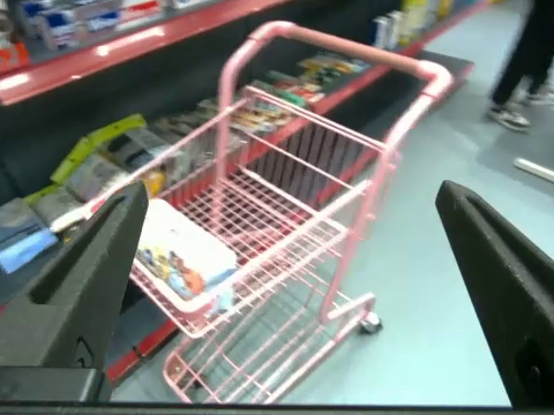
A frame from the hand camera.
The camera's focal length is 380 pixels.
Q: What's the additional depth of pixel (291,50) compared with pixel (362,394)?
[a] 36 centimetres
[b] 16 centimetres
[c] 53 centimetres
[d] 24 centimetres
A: [a] 36 centimetres
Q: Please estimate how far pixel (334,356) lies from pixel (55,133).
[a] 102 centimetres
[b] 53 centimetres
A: [a] 102 centimetres
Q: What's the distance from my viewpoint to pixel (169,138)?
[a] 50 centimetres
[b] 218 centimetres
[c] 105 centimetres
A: [c] 105 centimetres
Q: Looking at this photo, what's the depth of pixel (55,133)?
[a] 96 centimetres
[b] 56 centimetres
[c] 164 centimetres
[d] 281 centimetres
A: [a] 96 centimetres
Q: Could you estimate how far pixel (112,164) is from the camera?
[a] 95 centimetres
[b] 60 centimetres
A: [a] 95 centimetres
